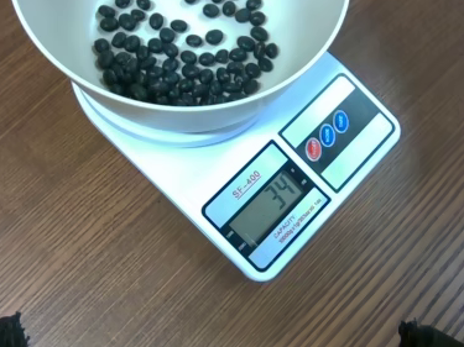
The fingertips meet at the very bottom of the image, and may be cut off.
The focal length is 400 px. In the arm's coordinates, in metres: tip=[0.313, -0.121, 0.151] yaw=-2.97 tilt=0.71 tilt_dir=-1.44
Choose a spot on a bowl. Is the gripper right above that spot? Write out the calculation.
Bowl: pixel (57, 1)
Going straight down, the gripper lands at: (210, 317)
Gap right in the picture ≈ -0.087 m
Gap up in the picture ≈ 0.165 m
Picture right, in the arm's axes = (cos(yaw), sin(yaw)) = (cos(-2.97), sin(-2.97)) = (-0.985, -0.171)
Picture up, in the arm's axes = (-sin(yaw), cos(yaw)) = (0.171, -0.985)
Move = gap right · picture right + gap up · picture up = -0.087 · (-0.985, -0.171) + 0.165 · (0.171, -0.985) = (0.114, -0.148) m
Goal = tip + move = (0.313, -0.121) + (0.114, -0.148) = (0.427, -0.269) m
Distance to move = √(0.114² + (-0.148)²) = 0.187 m
Lined up (within 0.02 m)? 0.187 ≥ 0.02, so no
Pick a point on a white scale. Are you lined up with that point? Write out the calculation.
White scale: pixel (259, 179)
Going straight down, the gripper lands at: (210, 317)
Gap right in the picture ≈ 0.029 m
Gap up in the picture ≈ 0.086 m
Picture right, in the arm's axes = (cos(yaw), sin(yaw)) = (cos(-2.97), sin(-2.97)) = (-0.985, -0.171)
Picture up, in the arm's axes = (-sin(yaw), cos(yaw)) = (0.171, -0.985)
Move = gap right · picture right + gap up · picture up = 0.029 · (-0.985, -0.171) + 0.086 · (0.171, -0.985) = (-0.014, -0.090) m
Goal = tip + move = (0.313, -0.121) + (-0.014, -0.090) = (0.299, -0.211) m
Distance to move = √((-0.014)² + (-0.090)²) = 0.091 m
Lined up (within 0.02 m)? 0.091 ≥ 0.02, so no
